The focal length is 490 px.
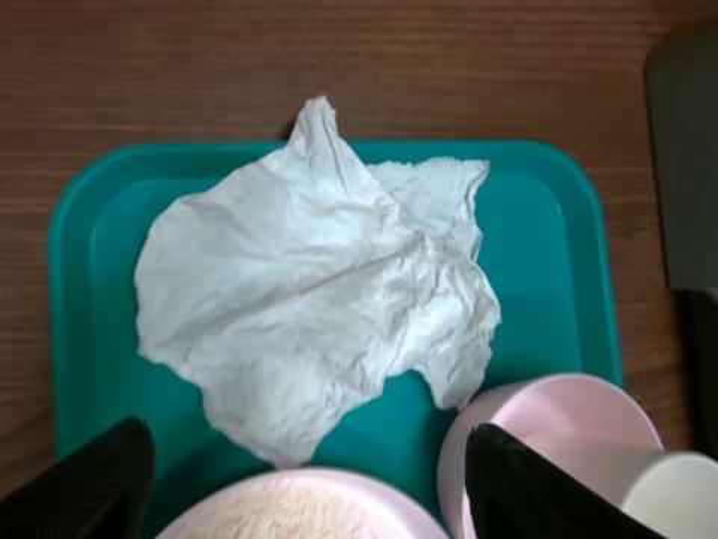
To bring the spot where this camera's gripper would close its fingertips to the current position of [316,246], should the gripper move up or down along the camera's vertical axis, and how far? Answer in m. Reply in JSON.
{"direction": "up", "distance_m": 0.045}

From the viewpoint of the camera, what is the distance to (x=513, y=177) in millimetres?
302

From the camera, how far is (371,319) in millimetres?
231

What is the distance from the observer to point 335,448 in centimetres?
25.3

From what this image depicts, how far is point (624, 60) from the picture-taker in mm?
343

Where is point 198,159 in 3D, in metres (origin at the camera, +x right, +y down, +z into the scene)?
(-0.081, -0.055, 0.237)

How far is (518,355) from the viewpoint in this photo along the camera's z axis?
11.55 inches

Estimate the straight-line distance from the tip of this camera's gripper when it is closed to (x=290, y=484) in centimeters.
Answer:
15.2

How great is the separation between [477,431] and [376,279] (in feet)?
0.47

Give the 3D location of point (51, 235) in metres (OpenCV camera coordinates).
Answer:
(-0.138, -0.015, 0.206)

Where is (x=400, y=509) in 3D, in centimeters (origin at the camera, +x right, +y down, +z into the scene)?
(2.0, 11.8, 24.0)

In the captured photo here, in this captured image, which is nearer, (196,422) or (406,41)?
(196,422)

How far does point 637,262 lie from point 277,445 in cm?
25.7

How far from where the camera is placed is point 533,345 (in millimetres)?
297

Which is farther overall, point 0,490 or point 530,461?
point 0,490

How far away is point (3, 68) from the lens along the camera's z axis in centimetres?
21.9

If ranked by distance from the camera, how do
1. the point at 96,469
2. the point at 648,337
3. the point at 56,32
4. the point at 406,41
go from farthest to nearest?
1. the point at 648,337
2. the point at 406,41
3. the point at 56,32
4. the point at 96,469

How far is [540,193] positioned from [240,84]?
7.44 inches

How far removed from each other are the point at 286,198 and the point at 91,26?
0.13m

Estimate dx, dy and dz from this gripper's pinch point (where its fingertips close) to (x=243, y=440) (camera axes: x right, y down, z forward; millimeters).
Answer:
(-46, 47, 132)

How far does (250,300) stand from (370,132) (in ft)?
0.40

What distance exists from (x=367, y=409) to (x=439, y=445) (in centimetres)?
4.7

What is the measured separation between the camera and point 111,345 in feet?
0.72

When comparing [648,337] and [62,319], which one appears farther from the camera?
[648,337]

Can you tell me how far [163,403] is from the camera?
0.744 ft

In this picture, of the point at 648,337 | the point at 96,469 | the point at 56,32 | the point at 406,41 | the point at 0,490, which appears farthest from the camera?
the point at 648,337

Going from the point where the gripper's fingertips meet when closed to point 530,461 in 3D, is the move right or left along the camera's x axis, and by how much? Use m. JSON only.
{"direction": "right", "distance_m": 0.036}
